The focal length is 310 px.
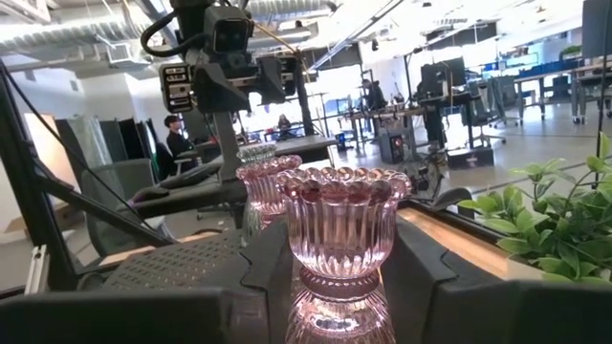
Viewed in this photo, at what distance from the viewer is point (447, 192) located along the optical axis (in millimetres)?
627

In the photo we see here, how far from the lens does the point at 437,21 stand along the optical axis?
207.79 inches

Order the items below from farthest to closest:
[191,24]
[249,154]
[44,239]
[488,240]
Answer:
[44,239] → [488,240] → [191,24] → [249,154]

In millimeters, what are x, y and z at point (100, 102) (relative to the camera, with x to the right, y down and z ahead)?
(-3495, -1271, 5358)

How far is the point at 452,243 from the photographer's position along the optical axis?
0.515 meters

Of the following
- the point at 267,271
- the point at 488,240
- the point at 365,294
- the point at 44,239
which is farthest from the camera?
the point at 44,239

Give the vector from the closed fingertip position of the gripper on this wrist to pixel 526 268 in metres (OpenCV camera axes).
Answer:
(0.208, 0.071, 0.189)

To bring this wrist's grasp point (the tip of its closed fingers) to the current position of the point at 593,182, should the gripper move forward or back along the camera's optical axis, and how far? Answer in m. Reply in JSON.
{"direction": "forward", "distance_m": 0.165}

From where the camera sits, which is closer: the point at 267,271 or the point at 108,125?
the point at 267,271

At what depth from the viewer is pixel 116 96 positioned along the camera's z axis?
5.419 meters

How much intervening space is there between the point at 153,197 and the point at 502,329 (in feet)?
3.870

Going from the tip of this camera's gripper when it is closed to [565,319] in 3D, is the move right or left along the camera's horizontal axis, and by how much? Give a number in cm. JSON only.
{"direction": "right", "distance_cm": 2.1}

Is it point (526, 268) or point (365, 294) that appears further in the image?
point (526, 268)

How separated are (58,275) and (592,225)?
2.606 feet

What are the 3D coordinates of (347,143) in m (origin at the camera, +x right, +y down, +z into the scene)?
(0.861, -0.596, 5.821)

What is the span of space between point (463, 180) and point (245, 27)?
3.618m

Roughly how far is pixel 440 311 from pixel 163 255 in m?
0.319

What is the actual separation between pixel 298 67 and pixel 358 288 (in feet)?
1.319

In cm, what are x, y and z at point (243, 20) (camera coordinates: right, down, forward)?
(-7.2, -19.3, 38.4)

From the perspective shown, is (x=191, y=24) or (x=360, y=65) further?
(x=360, y=65)

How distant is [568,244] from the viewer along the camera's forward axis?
26.7 centimetres

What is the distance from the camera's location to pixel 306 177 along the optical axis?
3.51 inches

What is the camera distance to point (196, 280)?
25.6 centimetres

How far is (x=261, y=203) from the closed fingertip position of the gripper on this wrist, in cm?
8.0

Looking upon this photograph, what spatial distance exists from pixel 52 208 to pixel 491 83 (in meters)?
5.732

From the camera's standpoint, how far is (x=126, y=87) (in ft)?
17.909

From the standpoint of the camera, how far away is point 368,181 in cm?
8.4
